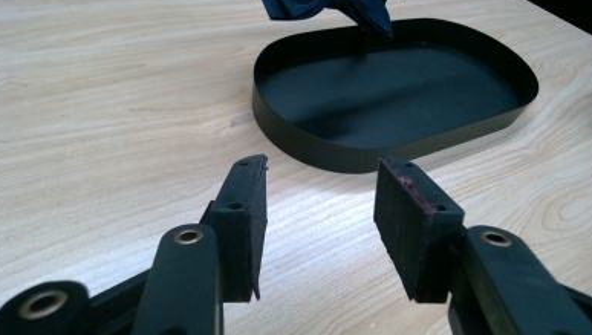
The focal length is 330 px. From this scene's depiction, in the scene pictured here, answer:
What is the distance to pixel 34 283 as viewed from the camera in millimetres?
174

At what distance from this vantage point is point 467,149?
0.295 metres

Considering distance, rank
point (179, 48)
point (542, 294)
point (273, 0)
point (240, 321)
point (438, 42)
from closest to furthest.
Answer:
point (542, 294) → point (240, 321) → point (273, 0) → point (179, 48) → point (438, 42)

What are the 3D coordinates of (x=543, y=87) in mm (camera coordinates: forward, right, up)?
(386, 288, 92)

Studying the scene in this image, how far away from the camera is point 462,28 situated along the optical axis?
1.251 ft

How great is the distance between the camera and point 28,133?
0.762ft

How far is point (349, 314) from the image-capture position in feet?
0.623

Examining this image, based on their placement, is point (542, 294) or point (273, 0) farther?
point (273, 0)

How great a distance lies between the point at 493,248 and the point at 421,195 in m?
0.020

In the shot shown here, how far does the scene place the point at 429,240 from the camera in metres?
0.074

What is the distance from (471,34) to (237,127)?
299mm

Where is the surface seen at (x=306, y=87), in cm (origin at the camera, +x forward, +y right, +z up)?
(31.1, 1.0, 7.4)

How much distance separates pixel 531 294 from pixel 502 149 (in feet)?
0.960

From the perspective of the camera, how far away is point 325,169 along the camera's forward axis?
0.832ft

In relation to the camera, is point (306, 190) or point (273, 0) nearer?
point (273, 0)

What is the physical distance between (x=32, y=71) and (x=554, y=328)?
1.172 ft

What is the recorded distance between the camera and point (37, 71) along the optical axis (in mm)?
273
